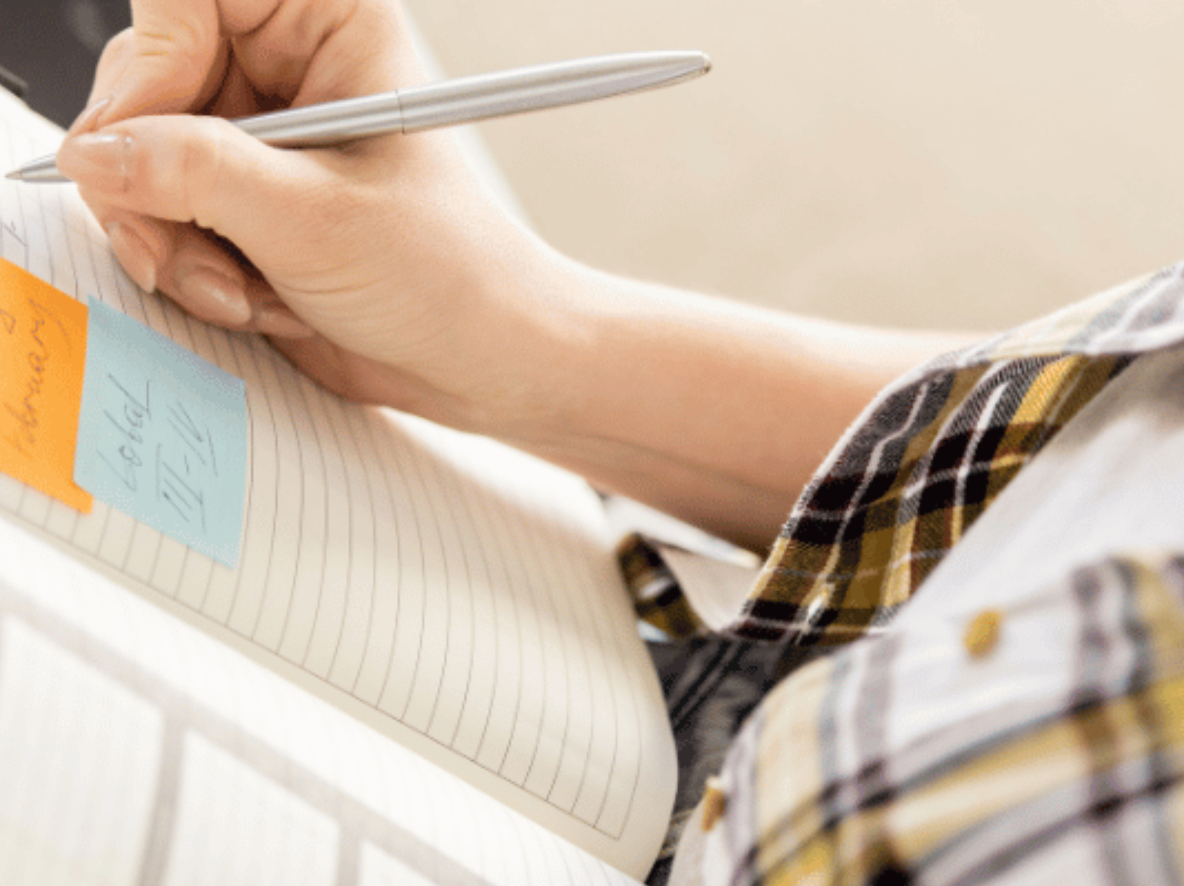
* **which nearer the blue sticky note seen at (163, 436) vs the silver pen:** blue sticky note
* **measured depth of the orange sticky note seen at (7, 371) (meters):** 0.261
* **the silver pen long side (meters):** 0.150
